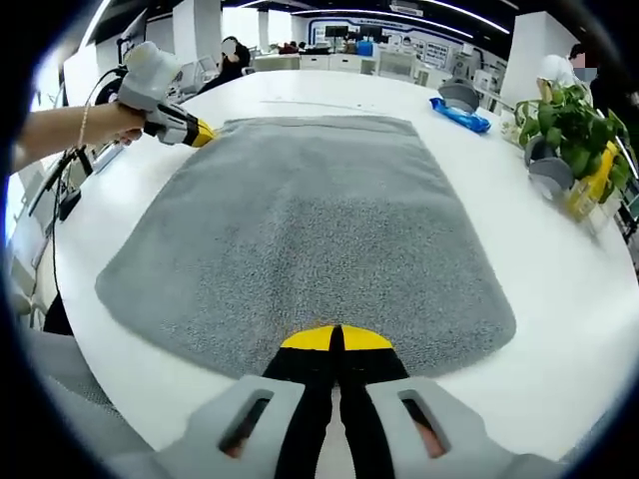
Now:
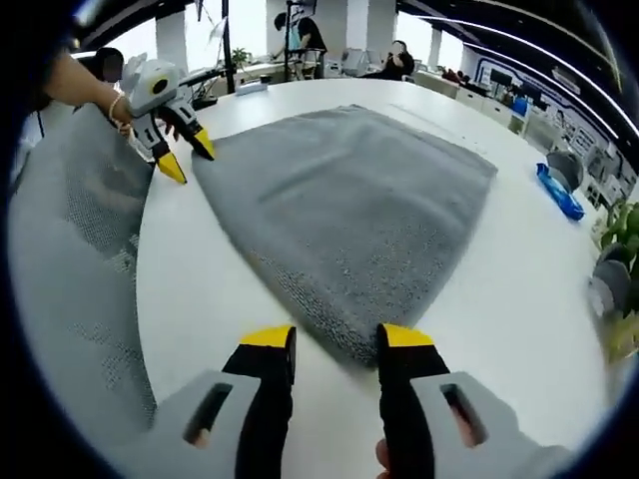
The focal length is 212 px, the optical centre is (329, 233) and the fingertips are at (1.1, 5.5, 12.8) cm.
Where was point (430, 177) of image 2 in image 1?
[380, 161]
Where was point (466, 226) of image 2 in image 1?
[451, 196]
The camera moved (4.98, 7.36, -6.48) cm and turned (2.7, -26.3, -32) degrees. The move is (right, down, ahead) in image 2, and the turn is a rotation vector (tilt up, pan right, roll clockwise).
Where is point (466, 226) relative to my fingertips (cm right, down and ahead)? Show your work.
Match in image 1: (451, 196)
Lens distortion: significant, but it mostly cancels in the depth
Corrected for the turn = (451, 196) rotated by (-2.7, 26.3, 32) degrees = (639, 335)
Parallax in x = 639 - 466 = 173 px
Pixels from centre = 639 - 329 = 310 px
Depth = (focal length × move right - pixels from centre × move ahead) / parallax = (212 × 4.98 - 310 × (-6.48)) / 173 = (1055.76 - (-2008.8)) / 173 = 3064.56 / 173 = 17.7 cm
Right of the camera ≈ 13.5 cm
Down from the camera ≈ -0.7 cm
Offset = (right, down, depth) - fingertips = (13.5, -0.7, 17.7) - (1.1, 5.5, 12.8) = (12.4, -6.2, 4.9) cm
Between the fingers? no
